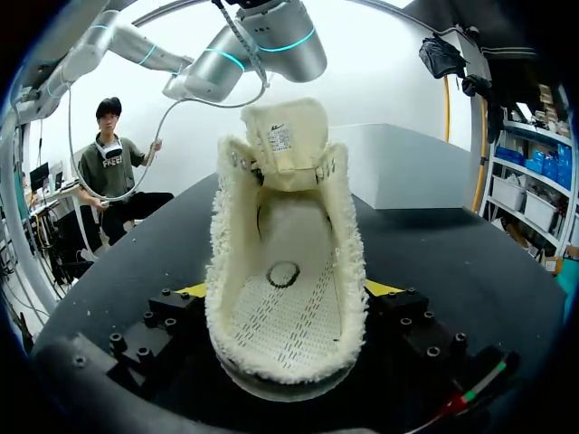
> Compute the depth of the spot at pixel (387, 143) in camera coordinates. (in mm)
253 millimetres
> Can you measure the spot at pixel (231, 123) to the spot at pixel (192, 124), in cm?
35.7 centimetres
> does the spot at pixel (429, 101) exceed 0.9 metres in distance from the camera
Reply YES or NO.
YES
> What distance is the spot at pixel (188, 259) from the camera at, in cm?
15.6 centimetres
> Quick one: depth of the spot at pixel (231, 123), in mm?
1362 millimetres
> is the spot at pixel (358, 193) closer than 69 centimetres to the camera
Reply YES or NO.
YES
